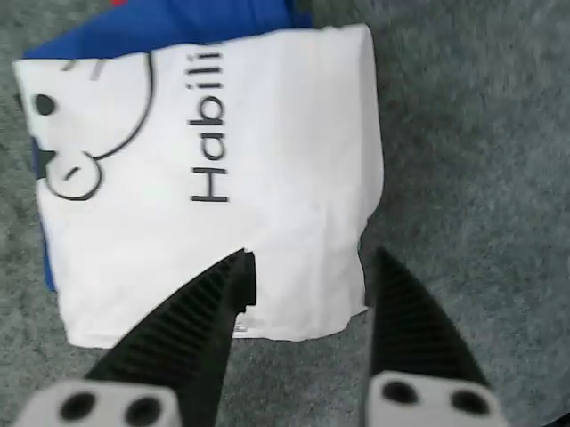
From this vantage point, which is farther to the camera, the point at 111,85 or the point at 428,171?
the point at 428,171

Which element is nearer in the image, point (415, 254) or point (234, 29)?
point (234, 29)

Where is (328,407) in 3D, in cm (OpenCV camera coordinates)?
(3.5, 14.5, 29.5)

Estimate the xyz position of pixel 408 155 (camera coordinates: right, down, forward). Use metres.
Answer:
(0.090, -0.038, 0.285)

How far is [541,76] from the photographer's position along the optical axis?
0.927 ft

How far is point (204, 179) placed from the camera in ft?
0.758

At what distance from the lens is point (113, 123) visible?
0.237 meters

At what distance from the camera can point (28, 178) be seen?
0.280m

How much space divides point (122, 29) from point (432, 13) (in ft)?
0.670

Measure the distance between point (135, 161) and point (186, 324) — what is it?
16.2cm

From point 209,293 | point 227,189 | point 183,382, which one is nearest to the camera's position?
point 183,382

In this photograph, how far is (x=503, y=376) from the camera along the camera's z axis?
297 millimetres

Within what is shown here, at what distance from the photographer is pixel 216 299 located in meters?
0.109

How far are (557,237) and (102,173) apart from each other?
1.020 ft

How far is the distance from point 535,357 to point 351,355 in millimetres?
136

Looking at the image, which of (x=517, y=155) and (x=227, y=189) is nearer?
(x=227, y=189)

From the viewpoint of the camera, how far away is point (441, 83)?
11.10 inches

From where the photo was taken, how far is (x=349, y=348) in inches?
11.53

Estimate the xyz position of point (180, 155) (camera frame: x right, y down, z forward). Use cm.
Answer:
(-5.7, -3.1, 23.3)

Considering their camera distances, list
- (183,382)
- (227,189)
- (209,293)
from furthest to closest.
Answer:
(227,189) → (209,293) → (183,382)

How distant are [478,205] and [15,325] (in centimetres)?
33.8

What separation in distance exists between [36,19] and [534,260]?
38.5 centimetres

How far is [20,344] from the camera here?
286 mm
